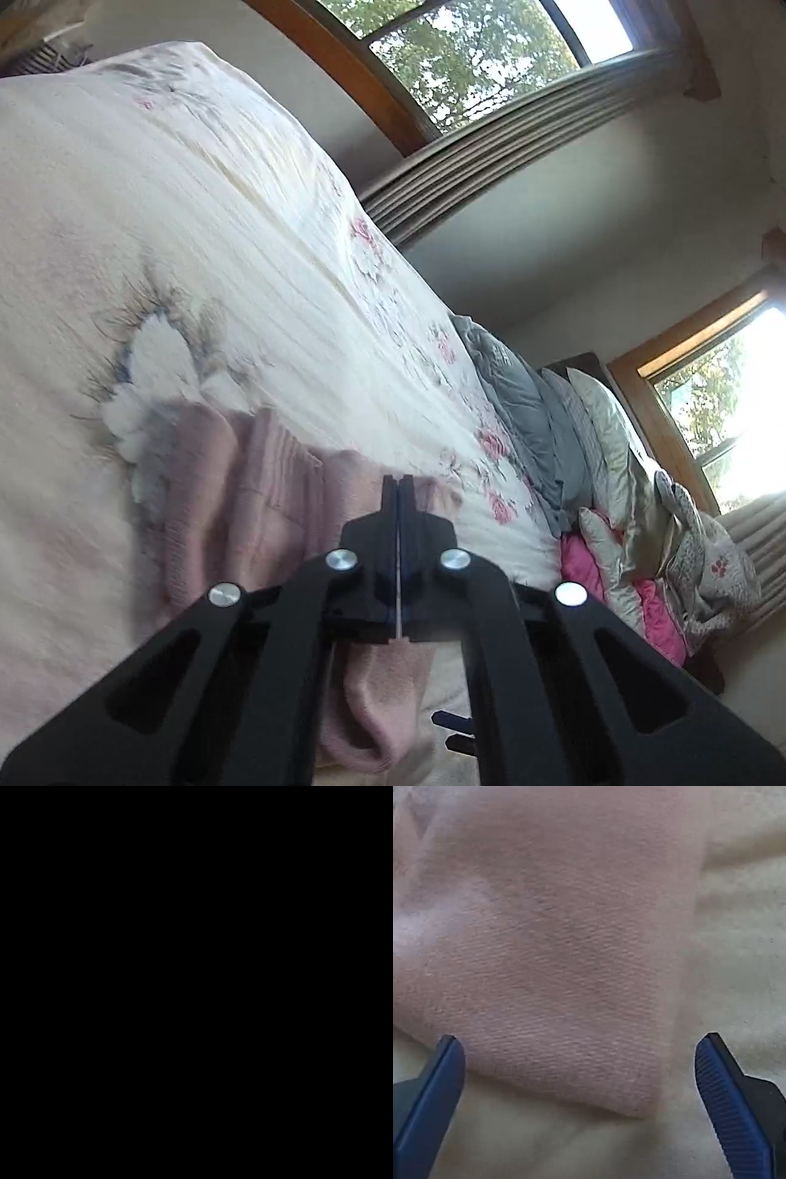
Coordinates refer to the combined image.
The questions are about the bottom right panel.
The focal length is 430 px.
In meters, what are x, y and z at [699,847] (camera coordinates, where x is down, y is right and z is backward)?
(-0.055, 0.046, -0.164)

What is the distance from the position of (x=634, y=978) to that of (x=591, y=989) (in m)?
0.016

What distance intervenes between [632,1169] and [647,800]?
14.6 centimetres

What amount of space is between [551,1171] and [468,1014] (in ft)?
0.244

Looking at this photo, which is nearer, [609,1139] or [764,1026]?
[764,1026]

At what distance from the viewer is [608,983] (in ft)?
0.510

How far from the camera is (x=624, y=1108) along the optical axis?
15.3cm

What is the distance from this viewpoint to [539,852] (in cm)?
16.0

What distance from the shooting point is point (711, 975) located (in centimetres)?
15.0

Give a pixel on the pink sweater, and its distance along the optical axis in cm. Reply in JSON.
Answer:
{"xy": [565, 846], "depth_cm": 15.9}

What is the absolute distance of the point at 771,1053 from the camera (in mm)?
129

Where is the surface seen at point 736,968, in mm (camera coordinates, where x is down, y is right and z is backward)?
(-4, 52, -145)

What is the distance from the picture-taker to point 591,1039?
15.3 centimetres

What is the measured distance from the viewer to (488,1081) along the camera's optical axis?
186 mm

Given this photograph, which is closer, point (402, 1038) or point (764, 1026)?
point (764, 1026)

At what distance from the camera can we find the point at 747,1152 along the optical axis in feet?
0.269

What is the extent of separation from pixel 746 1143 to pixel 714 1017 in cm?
6.8

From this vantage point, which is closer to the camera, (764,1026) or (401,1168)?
(401,1168)
